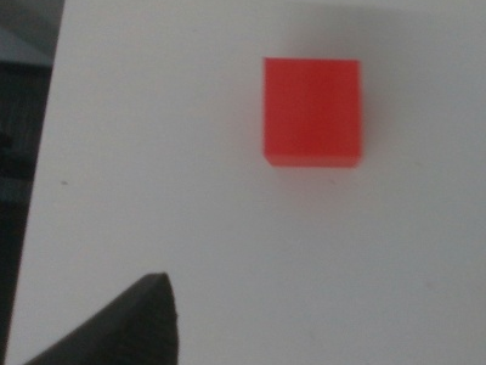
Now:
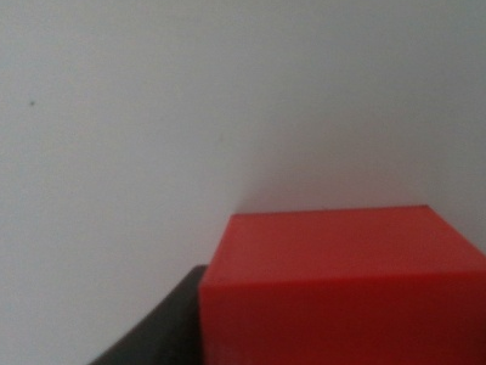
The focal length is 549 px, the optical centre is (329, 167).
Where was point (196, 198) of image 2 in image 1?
[253, 86]
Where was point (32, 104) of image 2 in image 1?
[193, 46]
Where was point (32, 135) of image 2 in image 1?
[192, 58]
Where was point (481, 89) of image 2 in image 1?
[377, 51]
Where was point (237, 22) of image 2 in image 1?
[275, 19]
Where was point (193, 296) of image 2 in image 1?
on the gripper
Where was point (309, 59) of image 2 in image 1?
[303, 34]
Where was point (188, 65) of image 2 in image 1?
[255, 34]
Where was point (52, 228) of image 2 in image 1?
[195, 94]
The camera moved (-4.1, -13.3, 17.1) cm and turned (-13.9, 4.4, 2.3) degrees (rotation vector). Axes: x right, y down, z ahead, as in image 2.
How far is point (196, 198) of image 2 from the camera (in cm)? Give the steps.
Same point in image 1: (253, 86)
Lens distortion: small
With the camera's turn undone = (253, 86) rotated by (13.9, -4.4, -2.3) degrees = (196, -56)
Parallax in y = -56 - 198 = -254 px
Pixels from centre = -56 - 167 = -223 px
Depth = (focal length * move down - pixels from centre * move ahead) / parallax = (549 * (-13.3) - (-223) * 17.1) / (-254) = (-7301.7 - (-3813.3)) / (-254) = -3488.4 / (-254) = 13.7 cm
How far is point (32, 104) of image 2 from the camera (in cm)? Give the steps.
Same point in image 1: (193, 46)
Lens distortion: small
With the camera's turn undone = (193, 46) rotated by (13.9, -4.4, -2.3) degrees = (124, -102)
Parallax in y = -102 - 104 = -206 px
Pixels from centre = -102 - 167 = -269 px
Depth = (focal length * move down - pixels from centre * move ahead) / parallax = (549 * (-13.3) - (-269) * 17.1) / (-206) = (-7301.7 - (-4599.9)) / (-206) = -2701.8 / (-206) = 13.1 cm
